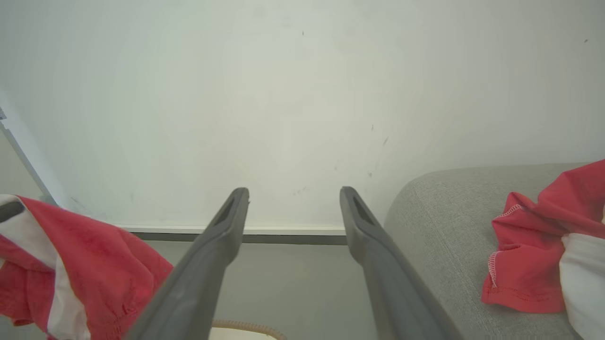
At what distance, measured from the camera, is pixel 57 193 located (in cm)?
86.2

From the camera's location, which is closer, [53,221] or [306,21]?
[53,221]

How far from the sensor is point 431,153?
557 millimetres

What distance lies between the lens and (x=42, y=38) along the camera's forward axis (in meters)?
0.556

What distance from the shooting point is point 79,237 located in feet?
0.732

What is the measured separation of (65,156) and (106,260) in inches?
31.43

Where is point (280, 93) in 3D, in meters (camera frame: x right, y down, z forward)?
(-0.045, -0.219, 0.541)

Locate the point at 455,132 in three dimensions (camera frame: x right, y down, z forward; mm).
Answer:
(353, -125, 522)

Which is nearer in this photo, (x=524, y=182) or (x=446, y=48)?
(x=524, y=182)

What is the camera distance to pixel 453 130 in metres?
0.521

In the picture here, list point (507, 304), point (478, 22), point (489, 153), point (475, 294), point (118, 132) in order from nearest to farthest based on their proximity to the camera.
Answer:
point (507, 304) → point (475, 294) → point (478, 22) → point (489, 153) → point (118, 132)

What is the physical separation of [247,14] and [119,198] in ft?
2.457

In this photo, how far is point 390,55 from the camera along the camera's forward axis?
46.7 centimetres

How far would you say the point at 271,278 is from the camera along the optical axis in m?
0.704

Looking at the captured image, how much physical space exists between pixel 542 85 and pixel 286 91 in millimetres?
531

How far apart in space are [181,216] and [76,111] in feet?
1.399

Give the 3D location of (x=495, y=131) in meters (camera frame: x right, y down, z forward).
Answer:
(0.435, -0.124, 0.507)

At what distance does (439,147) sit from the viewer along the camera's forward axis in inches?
21.49

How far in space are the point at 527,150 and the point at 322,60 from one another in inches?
20.05

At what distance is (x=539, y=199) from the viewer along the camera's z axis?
23.2 cm

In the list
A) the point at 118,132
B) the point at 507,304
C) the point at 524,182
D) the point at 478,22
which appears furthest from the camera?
the point at 118,132

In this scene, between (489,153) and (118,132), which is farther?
(118,132)

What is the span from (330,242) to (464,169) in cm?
44.5
